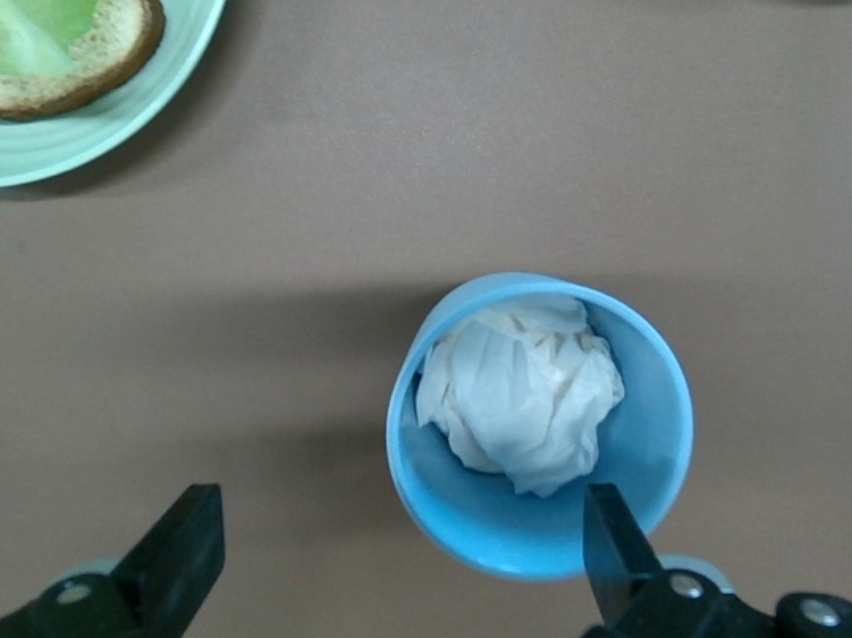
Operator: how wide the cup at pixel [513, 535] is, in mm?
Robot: Best guess: 79 millimetres.
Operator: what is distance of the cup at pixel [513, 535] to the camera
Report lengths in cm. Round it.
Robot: 18 centimetres from the camera.
